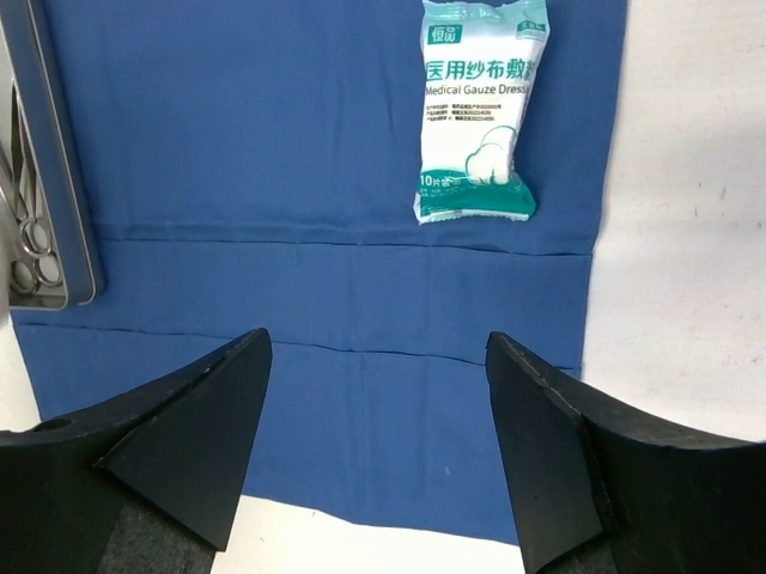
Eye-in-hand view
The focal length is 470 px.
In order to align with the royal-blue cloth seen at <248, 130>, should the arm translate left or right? left
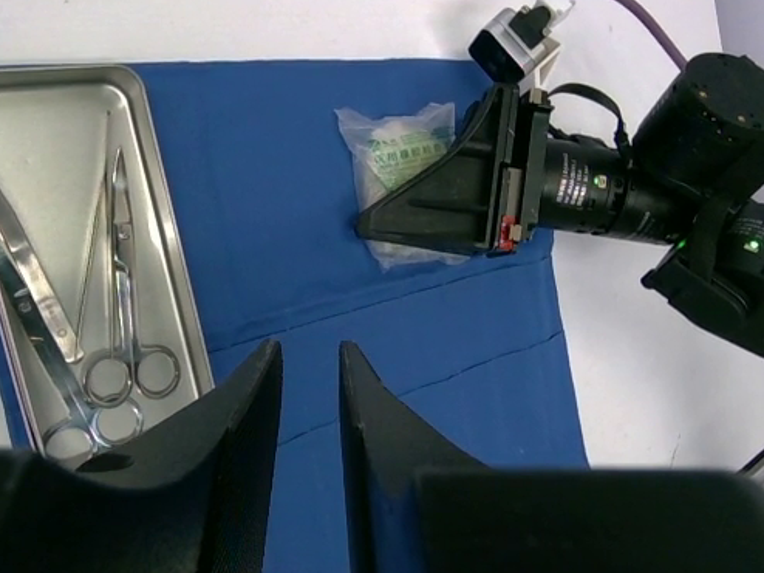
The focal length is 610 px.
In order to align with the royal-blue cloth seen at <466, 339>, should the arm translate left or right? right
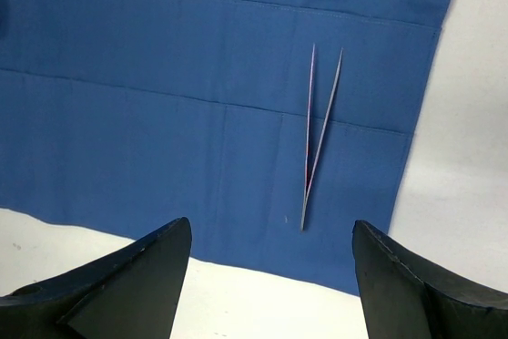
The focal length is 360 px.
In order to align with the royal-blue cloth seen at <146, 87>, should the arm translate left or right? left
